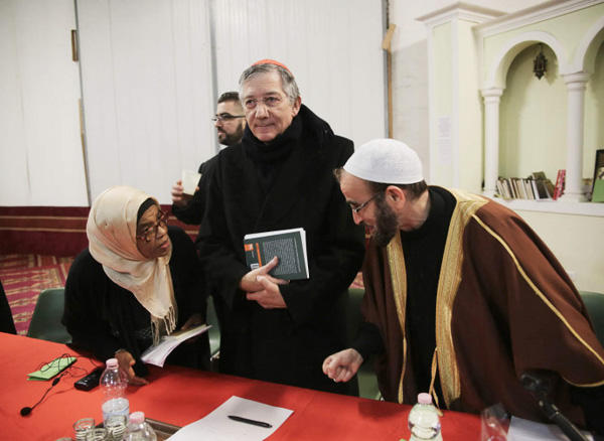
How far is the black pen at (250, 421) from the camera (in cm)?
151.3
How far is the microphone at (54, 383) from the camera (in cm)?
171.9
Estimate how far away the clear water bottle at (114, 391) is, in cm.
176.0
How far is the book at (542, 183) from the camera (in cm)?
438.7
